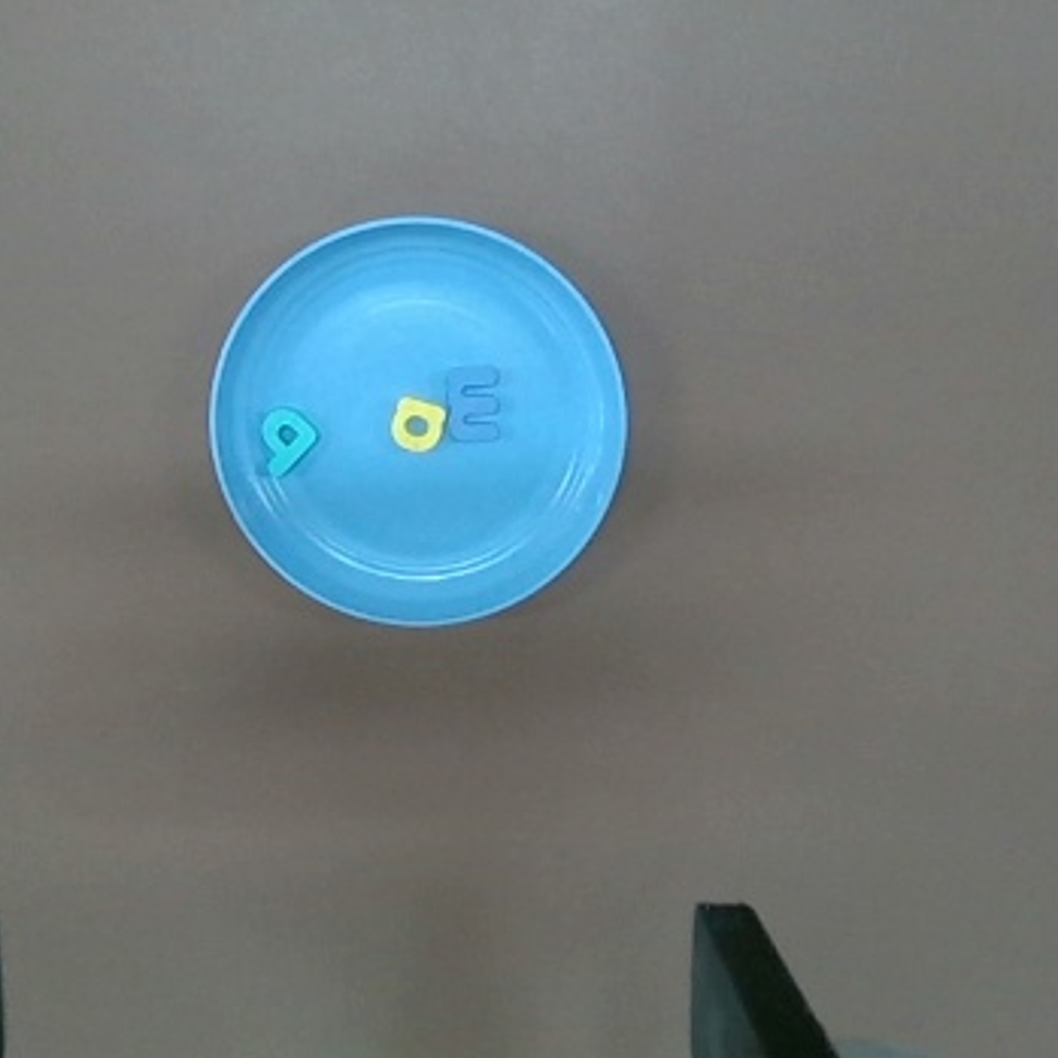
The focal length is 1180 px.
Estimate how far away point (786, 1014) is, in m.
0.12
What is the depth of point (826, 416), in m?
0.58
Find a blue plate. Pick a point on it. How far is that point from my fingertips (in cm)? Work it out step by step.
Where the fingertips would meet: at (350, 930), depth ≈ 16.4 cm
Blue plate: at (419, 383), depth ≈ 57.0 cm
Ahead = object depth − fingertip depth = 57.0 − 16.4 = 40.6 cm
Right of the fingertips ≈ 0.8 cm
Down from the fingertips ≈ -11.2 cm
Distance = √(ahead² + right² + down²) = √(40.6² + 0.8² + (-11.2)²) = 42.1 cm
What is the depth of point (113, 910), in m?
0.64
